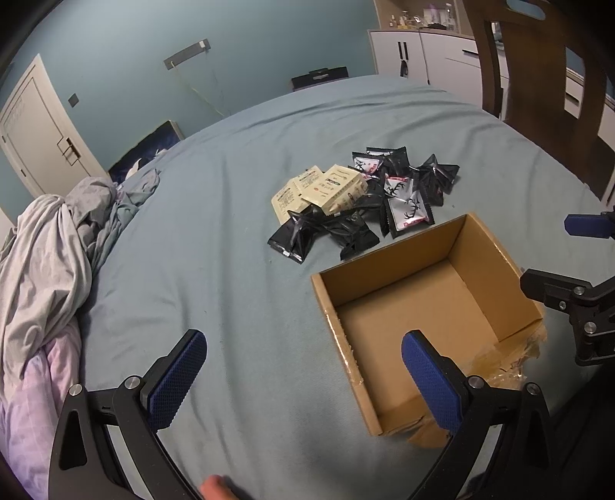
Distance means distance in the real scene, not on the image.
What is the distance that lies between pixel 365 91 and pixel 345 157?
0.449 metres

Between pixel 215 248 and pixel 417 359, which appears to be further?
pixel 215 248

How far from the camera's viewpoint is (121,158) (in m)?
1.278

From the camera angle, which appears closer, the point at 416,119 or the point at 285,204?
the point at 285,204

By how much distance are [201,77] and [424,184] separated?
1.714 metres

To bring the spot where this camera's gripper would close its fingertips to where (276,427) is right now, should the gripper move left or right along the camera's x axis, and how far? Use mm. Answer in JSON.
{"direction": "left", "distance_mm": 26}

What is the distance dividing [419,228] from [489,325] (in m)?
0.150

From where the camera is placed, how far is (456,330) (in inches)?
7.96

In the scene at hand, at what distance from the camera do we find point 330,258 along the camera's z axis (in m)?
0.285

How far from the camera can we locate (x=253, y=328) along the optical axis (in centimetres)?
25.3

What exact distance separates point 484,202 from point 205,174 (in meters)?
0.570

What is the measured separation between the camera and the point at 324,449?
166 mm

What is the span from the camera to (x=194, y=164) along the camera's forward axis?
1.870ft

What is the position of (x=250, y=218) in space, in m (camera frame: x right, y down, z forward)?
(-0.085, -0.070, 0.362)

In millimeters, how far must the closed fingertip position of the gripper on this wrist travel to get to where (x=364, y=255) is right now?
85

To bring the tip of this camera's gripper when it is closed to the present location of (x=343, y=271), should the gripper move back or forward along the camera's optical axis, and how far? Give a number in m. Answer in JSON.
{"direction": "forward", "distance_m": 0.064}

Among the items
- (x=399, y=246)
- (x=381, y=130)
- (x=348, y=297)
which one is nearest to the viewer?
(x=399, y=246)

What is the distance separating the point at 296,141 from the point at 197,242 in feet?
1.019

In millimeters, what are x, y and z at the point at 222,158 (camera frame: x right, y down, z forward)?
(-206, -261, 530)

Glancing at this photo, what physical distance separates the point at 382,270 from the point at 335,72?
1726mm

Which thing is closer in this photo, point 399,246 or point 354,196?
point 399,246

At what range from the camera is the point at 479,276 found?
19.7 centimetres

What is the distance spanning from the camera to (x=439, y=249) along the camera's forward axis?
0.223 m

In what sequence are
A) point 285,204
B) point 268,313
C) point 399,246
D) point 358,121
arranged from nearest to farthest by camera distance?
point 399,246 < point 268,313 < point 285,204 < point 358,121

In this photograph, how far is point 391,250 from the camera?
0.196 m

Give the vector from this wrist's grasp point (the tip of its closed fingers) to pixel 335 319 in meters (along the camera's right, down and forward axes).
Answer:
(0.022, 0.005, 0.032)

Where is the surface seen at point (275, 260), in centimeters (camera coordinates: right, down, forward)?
(-3.7, -0.4, 30.2)
